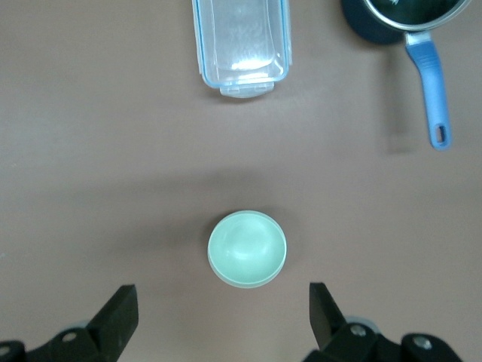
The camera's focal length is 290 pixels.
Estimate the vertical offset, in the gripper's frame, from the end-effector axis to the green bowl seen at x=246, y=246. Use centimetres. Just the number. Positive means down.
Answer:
10.5
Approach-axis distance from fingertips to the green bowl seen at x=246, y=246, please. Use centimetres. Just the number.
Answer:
37.1
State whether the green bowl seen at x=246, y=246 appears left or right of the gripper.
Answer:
right
